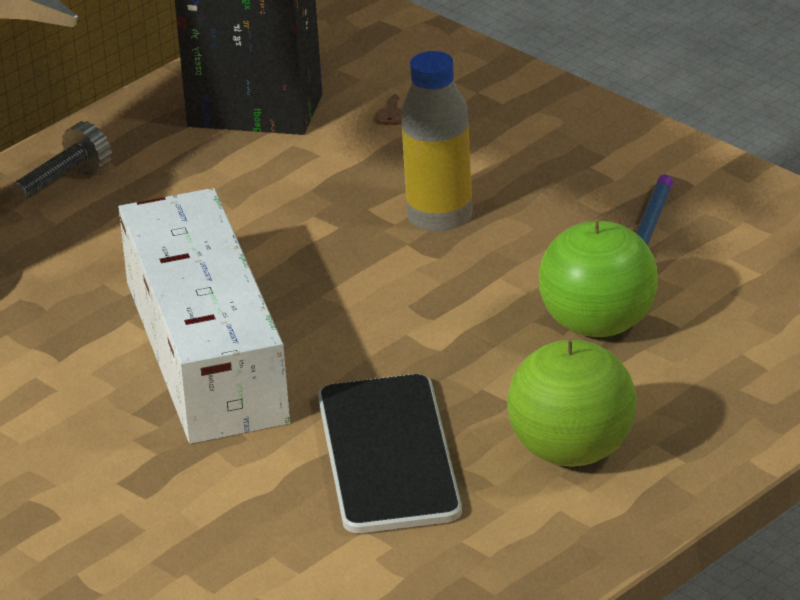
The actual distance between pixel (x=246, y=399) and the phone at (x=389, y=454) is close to 10 centimetres.
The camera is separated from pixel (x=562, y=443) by 232 centimetres.
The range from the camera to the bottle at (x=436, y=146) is 256 centimetres.
